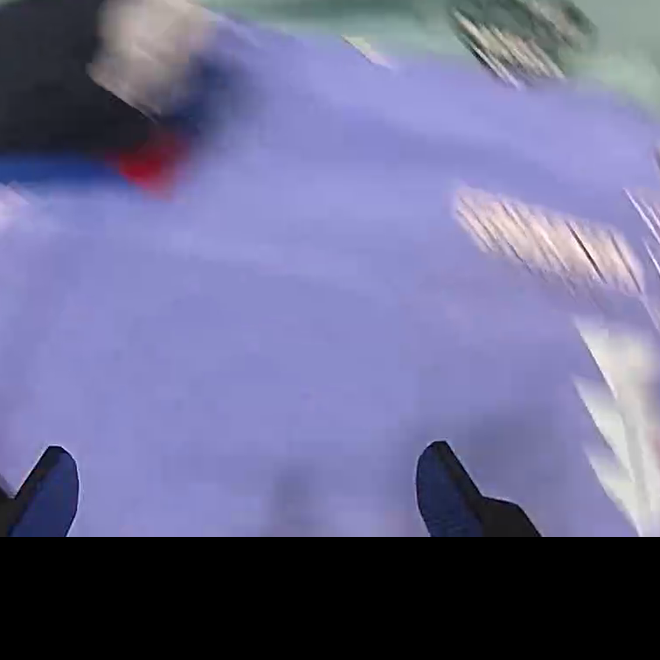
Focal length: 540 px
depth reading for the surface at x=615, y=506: 11.2 inches.
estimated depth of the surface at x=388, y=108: 18.2 inches.
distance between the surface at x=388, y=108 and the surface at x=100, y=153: 9.8 inches.
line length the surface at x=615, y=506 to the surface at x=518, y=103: 14.8 inches.
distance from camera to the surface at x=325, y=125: 17.3 inches.
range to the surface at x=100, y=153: 13.6 inches.
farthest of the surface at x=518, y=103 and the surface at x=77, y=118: The surface at x=518, y=103.
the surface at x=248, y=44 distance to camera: 19.0 inches.
